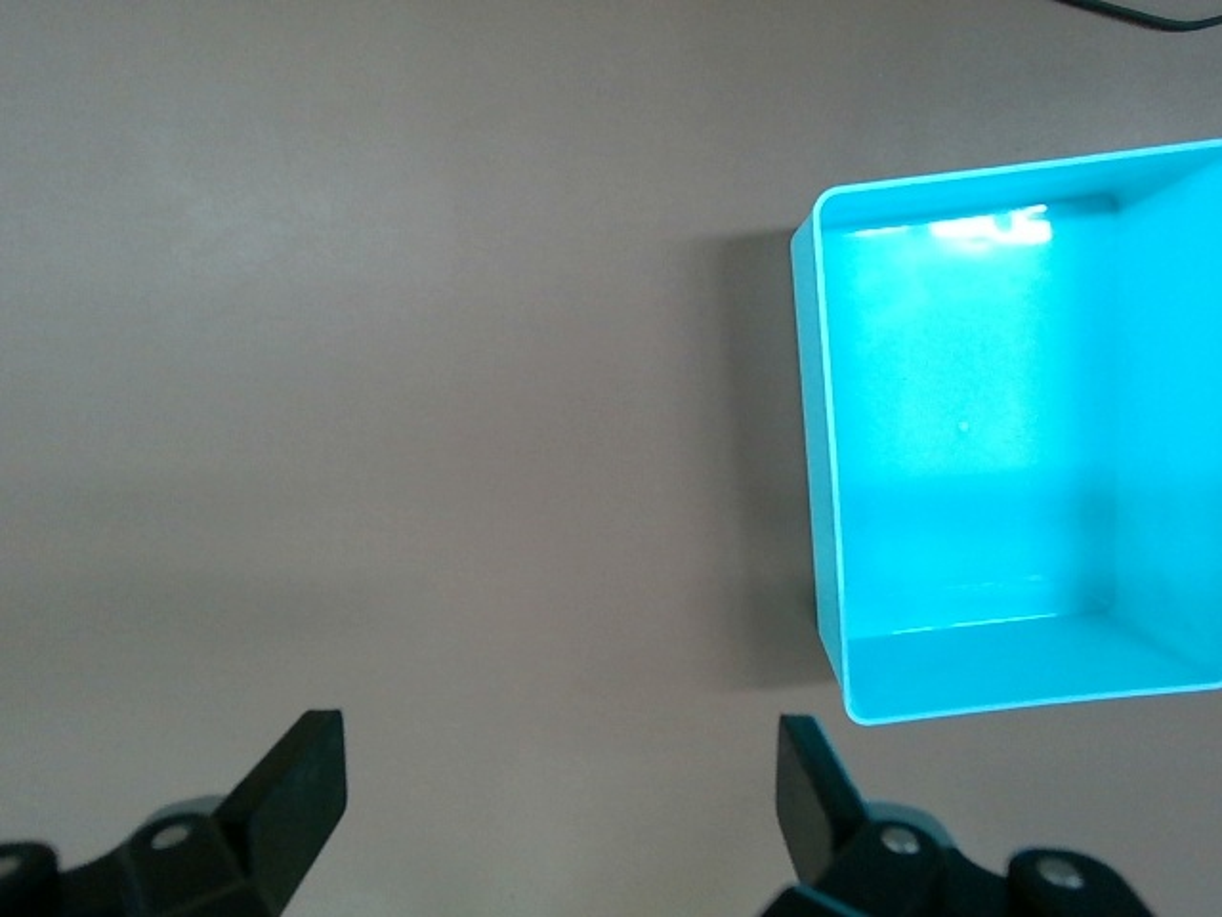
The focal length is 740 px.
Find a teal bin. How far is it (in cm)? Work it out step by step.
Pixel: (825, 478)
Endpoints: (1003, 166), (1042, 705)
Size in the image = sqrt((1042 - 1003)**2 + (705 - 166)**2) = 540 px
Physical size ~ 31.7 cm
Distance = focal length * physical size / size in the image = 740 * 31.7 / 540 = 43.4 cm
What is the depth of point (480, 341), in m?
0.517
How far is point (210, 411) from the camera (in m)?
0.528
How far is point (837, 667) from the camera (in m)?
0.477
